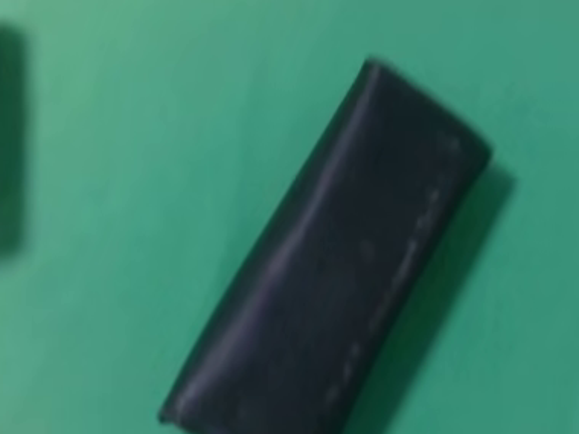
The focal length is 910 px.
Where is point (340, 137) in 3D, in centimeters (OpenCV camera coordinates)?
(2.2, -3.4, 39.3)

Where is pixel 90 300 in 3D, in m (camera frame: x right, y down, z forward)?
(-0.090, 0.038, 0.421)

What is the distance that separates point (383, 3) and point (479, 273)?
0.481ft

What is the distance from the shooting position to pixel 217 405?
367 mm

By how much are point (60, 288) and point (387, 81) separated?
0.176 meters

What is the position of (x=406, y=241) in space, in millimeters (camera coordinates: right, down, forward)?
(49, 10, 382)

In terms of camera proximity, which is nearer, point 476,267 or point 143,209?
point 476,267

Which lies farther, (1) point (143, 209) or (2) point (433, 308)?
(1) point (143, 209)

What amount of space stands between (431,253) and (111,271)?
14.7 centimetres

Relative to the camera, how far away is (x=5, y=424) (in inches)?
15.97

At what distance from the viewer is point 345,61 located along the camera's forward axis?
44.6cm

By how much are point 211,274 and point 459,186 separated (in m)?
0.118

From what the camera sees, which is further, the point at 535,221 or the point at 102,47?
the point at 102,47

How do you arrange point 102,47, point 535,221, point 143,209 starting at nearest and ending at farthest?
point 535,221, point 143,209, point 102,47

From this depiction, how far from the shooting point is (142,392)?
40.1 cm

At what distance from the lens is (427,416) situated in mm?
375

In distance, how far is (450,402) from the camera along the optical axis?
37.5 cm

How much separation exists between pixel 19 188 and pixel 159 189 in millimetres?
69

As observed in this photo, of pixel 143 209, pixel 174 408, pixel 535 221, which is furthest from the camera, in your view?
pixel 143 209

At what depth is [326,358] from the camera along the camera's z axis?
1.216 feet

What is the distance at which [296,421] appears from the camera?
36.5cm

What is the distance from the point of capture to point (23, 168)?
45.4 centimetres

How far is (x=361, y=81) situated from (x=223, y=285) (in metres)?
0.109
